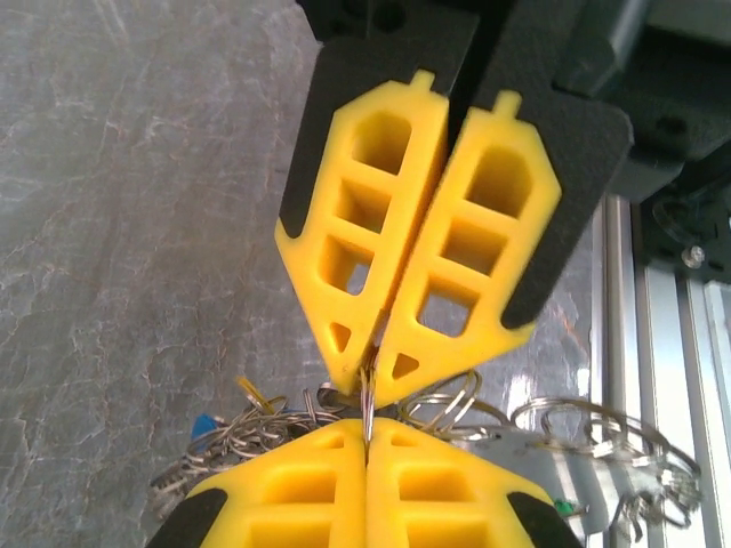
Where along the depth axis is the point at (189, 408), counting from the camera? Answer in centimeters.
23.1 centimeters
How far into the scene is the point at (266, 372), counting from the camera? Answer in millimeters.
245 millimeters
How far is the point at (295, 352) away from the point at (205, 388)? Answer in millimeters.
51 millimeters
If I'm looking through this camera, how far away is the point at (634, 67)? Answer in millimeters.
91 millimeters
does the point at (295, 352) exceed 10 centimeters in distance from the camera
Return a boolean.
true
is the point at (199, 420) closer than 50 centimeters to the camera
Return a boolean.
true
